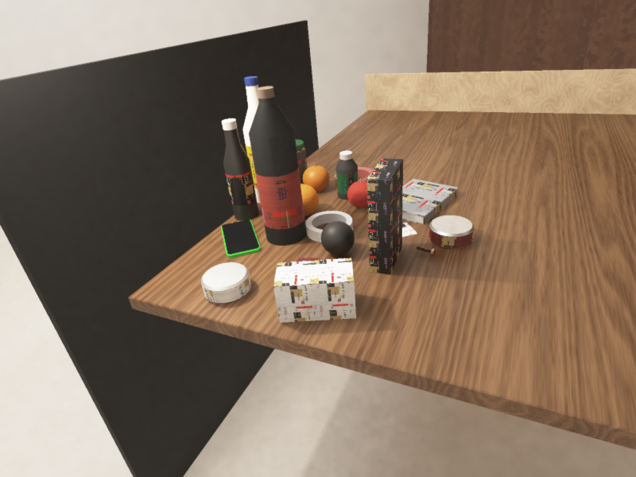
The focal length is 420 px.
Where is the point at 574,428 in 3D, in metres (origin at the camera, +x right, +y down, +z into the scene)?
(0.303, 0.224, 0.497)

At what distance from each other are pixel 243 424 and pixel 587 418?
134.5 centimetres

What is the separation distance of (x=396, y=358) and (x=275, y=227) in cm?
39.1

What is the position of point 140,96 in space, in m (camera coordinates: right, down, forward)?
(-0.447, -0.357, 1.057)

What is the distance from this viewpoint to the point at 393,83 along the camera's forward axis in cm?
173.4

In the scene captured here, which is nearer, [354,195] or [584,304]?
[584,304]

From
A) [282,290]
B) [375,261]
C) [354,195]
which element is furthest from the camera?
[354,195]

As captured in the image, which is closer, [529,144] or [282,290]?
[282,290]

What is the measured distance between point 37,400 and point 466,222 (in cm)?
189.7

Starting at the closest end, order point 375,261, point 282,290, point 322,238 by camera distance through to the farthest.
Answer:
point 282,290 < point 375,261 < point 322,238

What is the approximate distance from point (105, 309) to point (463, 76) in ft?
4.799

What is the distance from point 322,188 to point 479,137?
0.631 m

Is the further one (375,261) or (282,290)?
(375,261)

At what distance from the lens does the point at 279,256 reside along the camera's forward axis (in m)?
0.850

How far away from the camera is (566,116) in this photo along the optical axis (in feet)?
4.914

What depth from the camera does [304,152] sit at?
1.103 metres

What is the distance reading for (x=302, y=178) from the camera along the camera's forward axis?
1.126m

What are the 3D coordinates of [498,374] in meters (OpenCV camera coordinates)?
(0.236, 0.177, 0.550)

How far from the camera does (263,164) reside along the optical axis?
2.626 feet

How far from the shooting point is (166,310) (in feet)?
2.435

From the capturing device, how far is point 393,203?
70.9 cm

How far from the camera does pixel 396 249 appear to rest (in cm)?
78.3

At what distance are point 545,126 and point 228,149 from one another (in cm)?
109.7
